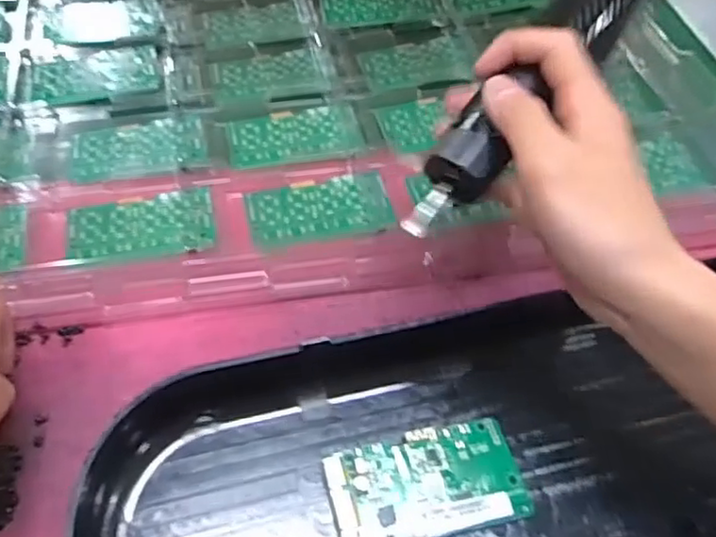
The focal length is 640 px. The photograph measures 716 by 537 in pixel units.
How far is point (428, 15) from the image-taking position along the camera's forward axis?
1.755ft

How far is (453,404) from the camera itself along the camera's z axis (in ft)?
1.208

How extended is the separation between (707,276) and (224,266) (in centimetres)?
24.4

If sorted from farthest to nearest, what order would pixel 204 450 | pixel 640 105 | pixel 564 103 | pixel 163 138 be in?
pixel 640 105 → pixel 163 138 → pixel 204 450 → pixel 564 103

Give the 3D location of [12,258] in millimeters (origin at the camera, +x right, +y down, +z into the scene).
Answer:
(-210, -6, 367)

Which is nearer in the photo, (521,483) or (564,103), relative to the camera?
(564,103)

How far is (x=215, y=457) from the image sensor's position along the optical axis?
0.334m

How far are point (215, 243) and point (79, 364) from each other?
0.353 feet

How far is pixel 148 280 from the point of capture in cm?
37.7

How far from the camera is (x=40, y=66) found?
446 millimetres

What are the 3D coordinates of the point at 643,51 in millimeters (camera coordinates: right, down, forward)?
(228, -177, 539)

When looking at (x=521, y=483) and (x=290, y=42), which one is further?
(x=290, y=42)

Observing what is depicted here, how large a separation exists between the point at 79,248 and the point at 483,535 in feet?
0.899

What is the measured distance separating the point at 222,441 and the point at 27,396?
0.109 meters

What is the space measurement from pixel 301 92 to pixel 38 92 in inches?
7.70

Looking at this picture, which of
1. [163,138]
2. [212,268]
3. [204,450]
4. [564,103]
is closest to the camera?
[564,103]

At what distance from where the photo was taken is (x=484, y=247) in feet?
1.354

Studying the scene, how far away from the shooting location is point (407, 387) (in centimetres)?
37.2

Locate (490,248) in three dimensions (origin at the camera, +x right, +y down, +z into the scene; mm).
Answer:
(79, -14, 412)

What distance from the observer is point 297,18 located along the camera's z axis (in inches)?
20.89

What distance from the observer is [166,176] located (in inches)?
16.47

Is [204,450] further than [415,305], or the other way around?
[415,305]

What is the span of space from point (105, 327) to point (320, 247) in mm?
138
